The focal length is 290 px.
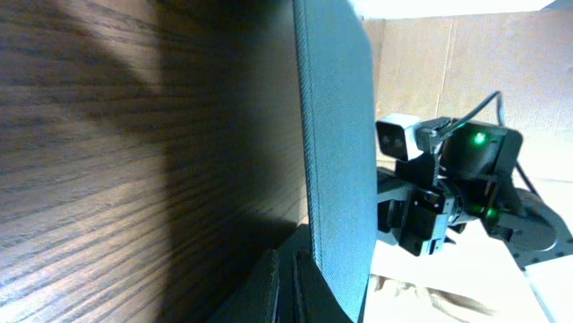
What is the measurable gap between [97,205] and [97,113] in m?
0.032

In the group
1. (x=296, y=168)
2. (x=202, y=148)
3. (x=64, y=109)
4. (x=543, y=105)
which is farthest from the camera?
(x=543, y=105)

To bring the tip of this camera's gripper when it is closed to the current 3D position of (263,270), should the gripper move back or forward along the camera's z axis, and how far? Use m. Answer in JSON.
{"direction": "back", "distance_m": 0.019}

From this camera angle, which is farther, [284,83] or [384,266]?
[384,266]

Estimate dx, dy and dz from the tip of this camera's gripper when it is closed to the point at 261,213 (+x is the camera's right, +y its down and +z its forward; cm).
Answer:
(-2.0, 0.7, 13.5)

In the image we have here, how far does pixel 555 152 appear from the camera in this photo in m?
0.744

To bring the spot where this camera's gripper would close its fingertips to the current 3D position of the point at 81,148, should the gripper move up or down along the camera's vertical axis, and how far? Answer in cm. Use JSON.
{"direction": "up", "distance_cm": 3.8}

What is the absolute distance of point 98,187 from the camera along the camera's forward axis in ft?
0.339

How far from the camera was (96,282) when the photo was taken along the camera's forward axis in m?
0.105

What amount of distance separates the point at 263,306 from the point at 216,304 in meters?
0.143

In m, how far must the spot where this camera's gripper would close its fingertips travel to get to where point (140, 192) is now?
0.069

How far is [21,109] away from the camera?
0.080 meters

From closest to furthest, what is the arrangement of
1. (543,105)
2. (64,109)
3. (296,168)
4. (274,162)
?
(64,109)
(274,162)
(296,168)
(543,105)

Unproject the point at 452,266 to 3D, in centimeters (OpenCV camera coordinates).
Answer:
(52.9, 33.6, 92.8)

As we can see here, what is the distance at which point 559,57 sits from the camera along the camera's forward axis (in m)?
0.699

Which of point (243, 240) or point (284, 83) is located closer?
point (243, 240)

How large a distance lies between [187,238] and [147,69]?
8.4cm

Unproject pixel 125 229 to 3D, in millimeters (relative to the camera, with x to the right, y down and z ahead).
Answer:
(-65, 27, 115)

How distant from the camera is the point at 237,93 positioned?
0.179 meters

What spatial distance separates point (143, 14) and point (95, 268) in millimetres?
97

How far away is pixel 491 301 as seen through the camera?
2.991 ft

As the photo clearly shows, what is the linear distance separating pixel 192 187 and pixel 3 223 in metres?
0.076

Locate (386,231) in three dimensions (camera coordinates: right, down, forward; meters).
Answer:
(0.097, 0.068, 0.286)

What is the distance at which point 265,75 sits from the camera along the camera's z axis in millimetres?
209

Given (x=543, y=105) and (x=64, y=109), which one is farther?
(x=543, y=105)

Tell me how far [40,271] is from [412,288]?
1170 millimetres

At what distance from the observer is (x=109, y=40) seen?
101 mm
